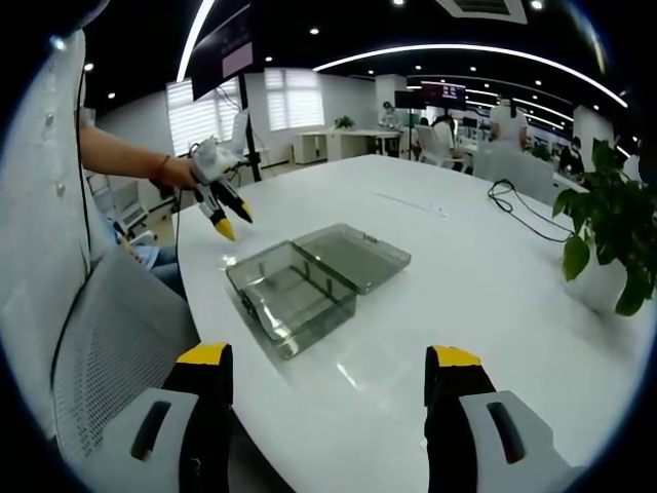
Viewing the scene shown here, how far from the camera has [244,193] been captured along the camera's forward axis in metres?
0.760

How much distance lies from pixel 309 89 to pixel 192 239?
18.873ft

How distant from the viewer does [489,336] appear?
0.208 metres

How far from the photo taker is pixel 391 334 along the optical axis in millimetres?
240

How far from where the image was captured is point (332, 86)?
472.4 centimetres

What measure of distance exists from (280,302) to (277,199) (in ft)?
1.455

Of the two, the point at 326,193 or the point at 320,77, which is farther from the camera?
the point at 320,77

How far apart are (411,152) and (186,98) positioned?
4.881m

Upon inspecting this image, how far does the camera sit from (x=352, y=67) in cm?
423.9

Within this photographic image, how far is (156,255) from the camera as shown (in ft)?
2.869

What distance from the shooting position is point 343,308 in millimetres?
240

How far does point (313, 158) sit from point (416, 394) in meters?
5.130

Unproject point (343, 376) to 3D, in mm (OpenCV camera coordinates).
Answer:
(15, 131, 201)

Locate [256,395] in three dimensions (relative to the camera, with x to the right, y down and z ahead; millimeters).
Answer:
(-76, 151, 182)

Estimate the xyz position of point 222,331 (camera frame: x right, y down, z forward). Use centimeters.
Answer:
(-14.4, 10.7, 25.5)

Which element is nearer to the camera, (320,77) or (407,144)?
(407,144)

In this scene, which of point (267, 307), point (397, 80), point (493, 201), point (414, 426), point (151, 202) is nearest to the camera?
point (414, 426)

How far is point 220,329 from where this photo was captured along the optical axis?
25.8cm

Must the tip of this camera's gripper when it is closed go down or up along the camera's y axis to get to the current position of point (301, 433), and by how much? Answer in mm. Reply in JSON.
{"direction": "down", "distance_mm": 107}

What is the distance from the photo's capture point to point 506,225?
440 millimetres

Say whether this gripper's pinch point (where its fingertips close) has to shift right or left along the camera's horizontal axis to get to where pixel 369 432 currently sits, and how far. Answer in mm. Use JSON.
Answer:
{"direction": "right", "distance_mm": 32}

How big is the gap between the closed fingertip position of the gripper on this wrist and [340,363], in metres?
0.108

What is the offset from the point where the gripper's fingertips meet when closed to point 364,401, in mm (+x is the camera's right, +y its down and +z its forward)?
(31, 84, 49)

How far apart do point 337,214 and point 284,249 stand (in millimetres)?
223

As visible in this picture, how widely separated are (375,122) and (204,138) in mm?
5049

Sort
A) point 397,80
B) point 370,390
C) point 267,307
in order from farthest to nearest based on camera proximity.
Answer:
1. point 397,80
2. point 267,307
3. point 370,390
